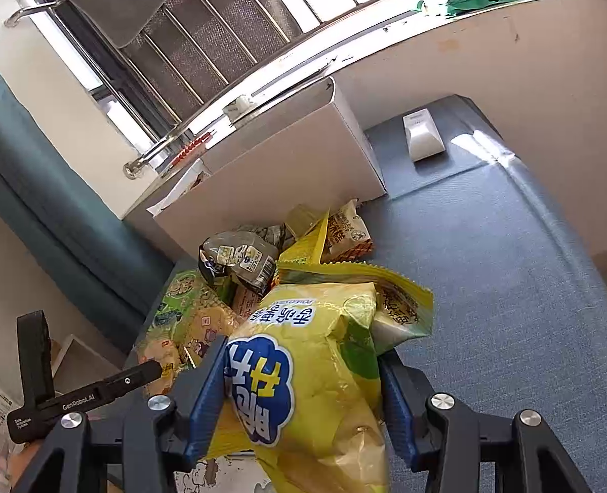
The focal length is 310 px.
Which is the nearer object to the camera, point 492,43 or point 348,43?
point 492,43

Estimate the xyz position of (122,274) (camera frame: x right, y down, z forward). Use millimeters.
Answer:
(-491, 71, 742)

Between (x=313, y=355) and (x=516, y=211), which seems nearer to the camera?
(x=313, y=355)

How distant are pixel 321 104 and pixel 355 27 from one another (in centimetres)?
61.9

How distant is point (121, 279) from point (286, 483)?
0.826 meters

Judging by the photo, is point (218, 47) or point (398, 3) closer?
point (398, 3)

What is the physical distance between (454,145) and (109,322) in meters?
1.024

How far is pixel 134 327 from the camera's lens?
0.835 m

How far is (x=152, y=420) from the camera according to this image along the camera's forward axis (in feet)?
0.209

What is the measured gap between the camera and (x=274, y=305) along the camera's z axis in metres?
0.115

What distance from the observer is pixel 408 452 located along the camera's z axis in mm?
63

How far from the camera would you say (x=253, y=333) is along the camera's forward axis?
0.342 feet

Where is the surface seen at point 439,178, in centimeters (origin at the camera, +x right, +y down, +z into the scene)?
(14.4, -7.3, 30.4)

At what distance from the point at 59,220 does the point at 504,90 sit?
1.028m

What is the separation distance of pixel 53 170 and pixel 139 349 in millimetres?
624

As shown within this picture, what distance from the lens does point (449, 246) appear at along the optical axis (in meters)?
0.234

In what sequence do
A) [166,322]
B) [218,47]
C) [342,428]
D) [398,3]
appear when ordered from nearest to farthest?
[342,428], [166,322], [398,3], [218,47]

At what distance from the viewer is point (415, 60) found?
1.415 feet

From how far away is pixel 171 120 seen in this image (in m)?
1.060

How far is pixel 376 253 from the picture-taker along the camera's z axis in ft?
0.917

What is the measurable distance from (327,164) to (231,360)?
263mm

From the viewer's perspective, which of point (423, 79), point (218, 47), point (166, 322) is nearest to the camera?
point (166, 322)

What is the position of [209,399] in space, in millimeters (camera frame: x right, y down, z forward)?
(-28, 45, 82)
